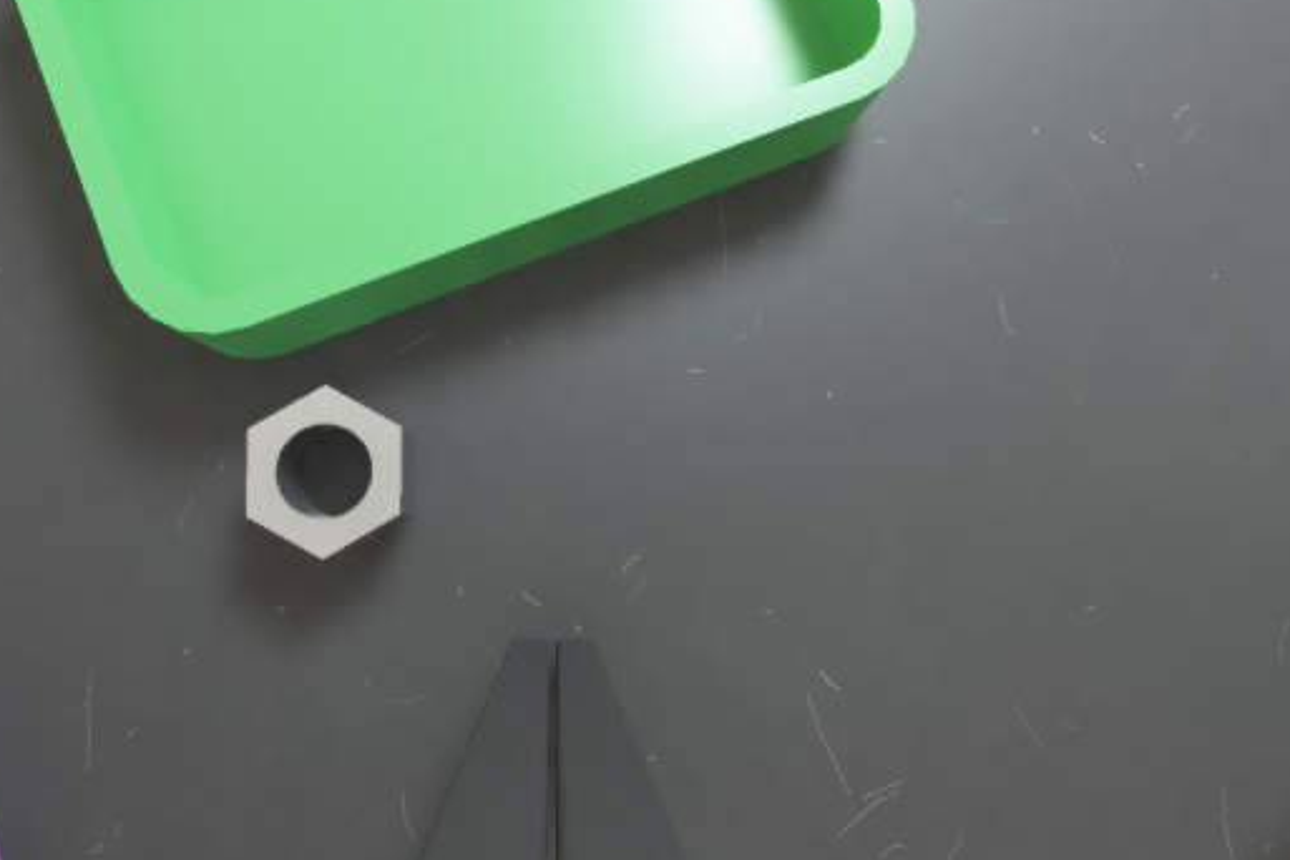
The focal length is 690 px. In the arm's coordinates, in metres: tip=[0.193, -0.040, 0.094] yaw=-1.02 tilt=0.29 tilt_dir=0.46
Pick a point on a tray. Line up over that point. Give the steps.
Tray: pixel (428, 51)
Spot straight below the gripper: (552, 654)
Error right in the picture ≈ -0.025 m
Error up in the picture ≈ 0.118 m
Picture right, in the arm's axes = (cos(yaw), sin(yaw)) = (cos(-1.02), sin(-1.02)) = (0.523, -0.852)
Picture up, in the arm's axes = (-sin(yaw), cos(yaw)) = (0.852, 0.523)
Move = error right · picture right + error up · picture up = -0.025 · (0.523, -0.852) + 0.118 · (0.852, 0.523) = (0.087, 0.083) m
Goal = tip + move = (0.193, -0.040) + (0.087, 0.083) = (0.280, 0.043) m
Distance to move = √(0.087² + 0.083²) = 0.120 m
Lined up before the move (within 0.02 m)? 0.120 ≥ 0.02, so no
